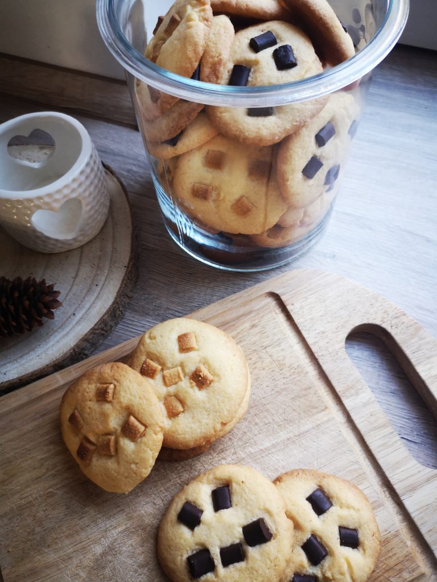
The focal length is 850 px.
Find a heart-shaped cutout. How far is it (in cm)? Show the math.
Location: (59, 220)
Endpoints: (36, 228), (81, 211)
Size in the image = √((81 - 36)² + (228 - 211)²) = 48 px
Real size ≈ 3.0 cm
Distance = focal length · real size / size in the image = 850 · 3.0 / 48 = 53.1 cm
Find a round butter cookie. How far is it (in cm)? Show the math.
Location: (112, 426)
Endpoints: (103, 365), (123, 492)
Size in the image = √((123 - 103)² + (492 - 365)²) = 129 px
Real size ≈ 6.8 cm
Distance = focal length · real size / size in the image = 850 · 6.8 / 129 = 44.8 cm
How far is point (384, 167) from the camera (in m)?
0.571
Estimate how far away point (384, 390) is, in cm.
50.1
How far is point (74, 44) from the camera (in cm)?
59.7
